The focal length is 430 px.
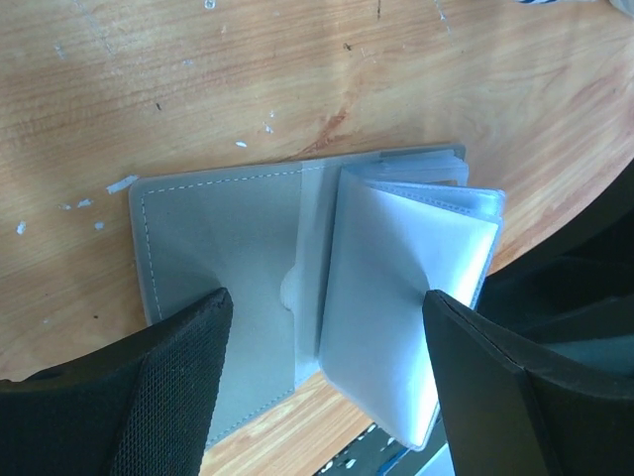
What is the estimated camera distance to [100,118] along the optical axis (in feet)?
0.361

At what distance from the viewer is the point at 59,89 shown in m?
0.102

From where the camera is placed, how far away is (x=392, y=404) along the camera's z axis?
0.565 feet

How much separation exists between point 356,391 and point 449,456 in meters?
0.285

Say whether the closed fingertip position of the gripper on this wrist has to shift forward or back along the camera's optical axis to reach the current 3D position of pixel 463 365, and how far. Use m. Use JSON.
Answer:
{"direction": "back", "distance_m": 0.046}

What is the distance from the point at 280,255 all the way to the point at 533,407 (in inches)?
4.39

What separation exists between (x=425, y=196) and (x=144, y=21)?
10.2 centimetres

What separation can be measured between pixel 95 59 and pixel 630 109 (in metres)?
0.419

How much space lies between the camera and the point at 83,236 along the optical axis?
0.389 feet

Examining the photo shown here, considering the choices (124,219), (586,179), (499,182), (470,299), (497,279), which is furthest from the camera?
(586,179)

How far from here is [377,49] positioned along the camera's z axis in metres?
0.159

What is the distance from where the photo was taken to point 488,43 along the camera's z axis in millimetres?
199

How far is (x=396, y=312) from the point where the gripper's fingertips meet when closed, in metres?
0.032

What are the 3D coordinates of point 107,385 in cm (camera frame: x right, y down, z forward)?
(-3.3, 2.4, 6.8)

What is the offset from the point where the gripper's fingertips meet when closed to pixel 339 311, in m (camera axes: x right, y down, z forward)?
(0.007, 0.012, 0.036)

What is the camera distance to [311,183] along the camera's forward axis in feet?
0.533

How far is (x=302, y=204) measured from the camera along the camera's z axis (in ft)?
0.536

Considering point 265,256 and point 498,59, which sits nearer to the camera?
point 265,256

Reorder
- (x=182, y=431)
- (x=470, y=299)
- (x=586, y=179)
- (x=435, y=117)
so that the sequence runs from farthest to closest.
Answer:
1. (x=586, y=179)
2. (x=435, y=117)
3. (x=470, y=299)
4. (x=182, y=431)

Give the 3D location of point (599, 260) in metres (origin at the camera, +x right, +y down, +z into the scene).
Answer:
(0.109, 0.009, 0.161)

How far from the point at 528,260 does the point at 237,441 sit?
0.498 feet

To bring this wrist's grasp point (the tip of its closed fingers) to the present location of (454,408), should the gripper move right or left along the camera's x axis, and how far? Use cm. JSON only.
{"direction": "right", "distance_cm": 3.3}

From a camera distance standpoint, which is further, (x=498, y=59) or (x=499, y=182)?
(x=499, y=182)

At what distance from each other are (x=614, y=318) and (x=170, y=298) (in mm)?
143

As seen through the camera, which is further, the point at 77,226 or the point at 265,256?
the point at 265,256

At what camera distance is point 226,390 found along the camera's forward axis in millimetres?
174

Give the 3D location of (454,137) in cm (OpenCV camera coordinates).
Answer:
(6.8, -5.0, 21.1)
